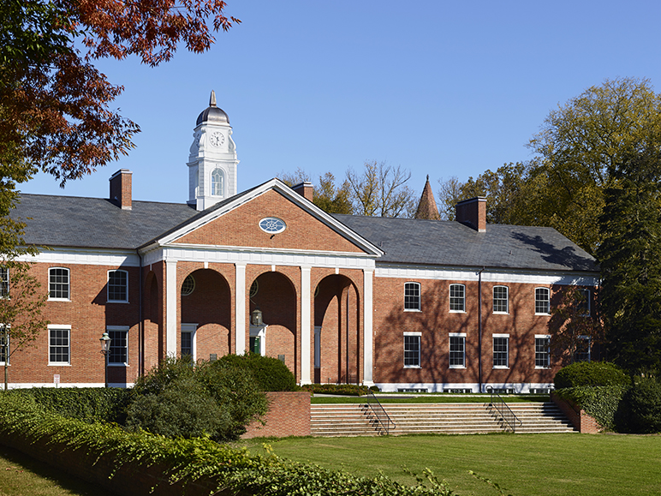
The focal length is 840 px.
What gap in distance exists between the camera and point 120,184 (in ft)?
149

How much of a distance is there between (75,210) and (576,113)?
38.4 m

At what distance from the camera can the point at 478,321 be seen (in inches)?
1863

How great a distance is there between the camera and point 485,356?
4753 cm

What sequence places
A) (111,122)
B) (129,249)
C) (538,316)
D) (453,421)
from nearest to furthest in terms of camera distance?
(111,122), (453,421), (129,249), (538,316)

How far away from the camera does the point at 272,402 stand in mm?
27631

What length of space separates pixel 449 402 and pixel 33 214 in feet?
73.3

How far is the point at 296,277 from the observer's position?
40.2 metres

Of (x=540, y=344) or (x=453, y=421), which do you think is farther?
(x=540, y=344)

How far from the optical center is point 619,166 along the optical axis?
59472mm

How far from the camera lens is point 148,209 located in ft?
151

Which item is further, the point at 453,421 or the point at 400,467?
the point at 453,421

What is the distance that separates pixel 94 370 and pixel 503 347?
22.8 metres

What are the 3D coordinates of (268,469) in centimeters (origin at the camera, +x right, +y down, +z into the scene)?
(-73, 261, 983)

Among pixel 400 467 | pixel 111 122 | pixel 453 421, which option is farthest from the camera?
pixel 453 421

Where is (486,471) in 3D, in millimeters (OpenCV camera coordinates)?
(3564, 5102, 19154)

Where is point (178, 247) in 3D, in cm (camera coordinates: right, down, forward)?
(-692, -4, 3792)

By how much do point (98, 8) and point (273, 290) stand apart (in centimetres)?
3289

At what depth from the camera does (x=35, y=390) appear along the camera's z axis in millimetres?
26522

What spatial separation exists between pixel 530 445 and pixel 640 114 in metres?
41.5

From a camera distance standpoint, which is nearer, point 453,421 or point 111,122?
point 111,122

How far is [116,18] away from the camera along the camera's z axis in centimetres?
1099

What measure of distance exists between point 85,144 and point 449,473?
10621mm
